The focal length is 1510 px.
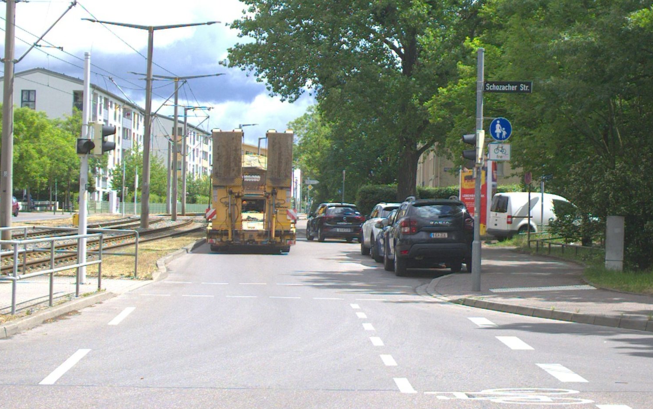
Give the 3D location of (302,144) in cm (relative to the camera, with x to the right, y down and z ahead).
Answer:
(-69, -166, 4235)

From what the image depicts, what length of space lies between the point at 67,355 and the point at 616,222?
1738cm

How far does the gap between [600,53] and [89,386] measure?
1635 centimetres

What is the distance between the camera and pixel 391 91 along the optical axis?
63.5m

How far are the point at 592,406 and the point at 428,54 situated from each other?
190 feet

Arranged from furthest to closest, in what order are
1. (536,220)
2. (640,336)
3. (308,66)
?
(308,66) → (536,220) → (640,336)

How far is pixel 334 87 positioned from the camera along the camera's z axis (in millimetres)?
63924

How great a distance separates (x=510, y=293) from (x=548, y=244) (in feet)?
67.0

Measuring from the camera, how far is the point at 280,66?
211 ft

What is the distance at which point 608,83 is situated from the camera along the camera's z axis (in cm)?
2897

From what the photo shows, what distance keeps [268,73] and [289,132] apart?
24272 mm

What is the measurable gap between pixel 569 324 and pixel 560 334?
1540 mm

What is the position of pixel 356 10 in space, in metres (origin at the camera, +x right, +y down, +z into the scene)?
(1.25, -8.15, 63.76)

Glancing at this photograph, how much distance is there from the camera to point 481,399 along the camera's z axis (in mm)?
12205

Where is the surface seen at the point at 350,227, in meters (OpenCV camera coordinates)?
(0.89, 0.84, 54.61)

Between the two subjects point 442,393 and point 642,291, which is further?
point 642,291

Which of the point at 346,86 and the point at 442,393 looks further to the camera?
the point at 346,86

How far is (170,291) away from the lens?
84.7ft

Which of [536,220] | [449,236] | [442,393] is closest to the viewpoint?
[442,393]

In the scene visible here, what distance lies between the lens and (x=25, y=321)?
17511 mm

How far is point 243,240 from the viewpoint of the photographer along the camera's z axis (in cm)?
4226

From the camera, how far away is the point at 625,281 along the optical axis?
26792mm

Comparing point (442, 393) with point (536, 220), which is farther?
point (536, 220)
